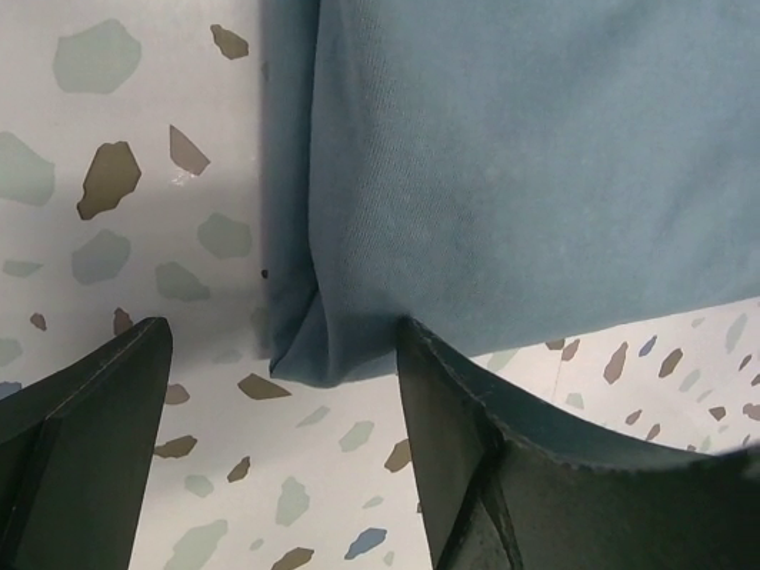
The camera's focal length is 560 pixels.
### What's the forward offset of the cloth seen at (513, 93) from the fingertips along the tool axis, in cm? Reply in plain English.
The gripper's remaining advance to be level with the cloth seen at (513, 93) is 5.0 centimeters.

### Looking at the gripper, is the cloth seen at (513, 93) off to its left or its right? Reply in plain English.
To reach the cloth seen at (513, 93), the hand has to go right.

